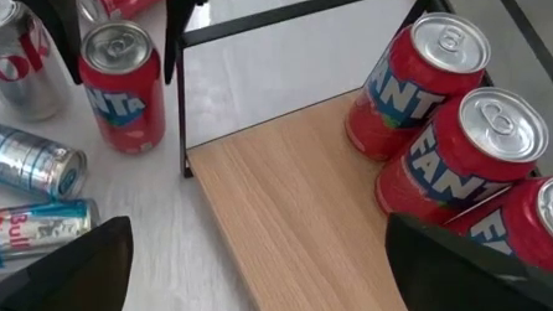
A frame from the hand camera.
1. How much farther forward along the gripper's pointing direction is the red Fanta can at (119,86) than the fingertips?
21.0 cm
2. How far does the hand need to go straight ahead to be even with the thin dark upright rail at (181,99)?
18.9 cm
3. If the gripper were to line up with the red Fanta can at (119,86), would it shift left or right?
left
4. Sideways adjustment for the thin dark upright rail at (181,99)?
left 3.6 cm
